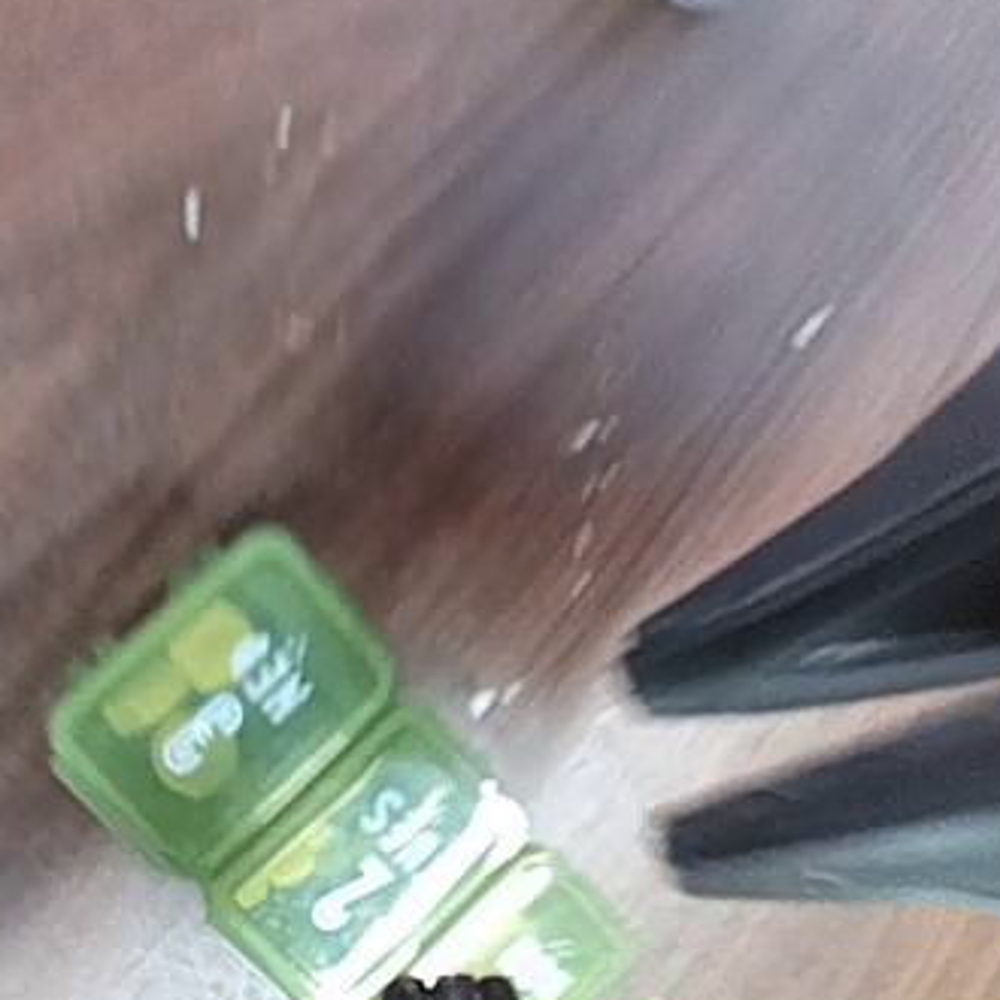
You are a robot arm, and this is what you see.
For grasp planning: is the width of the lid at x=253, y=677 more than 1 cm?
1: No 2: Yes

2

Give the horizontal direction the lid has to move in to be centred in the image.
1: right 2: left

1

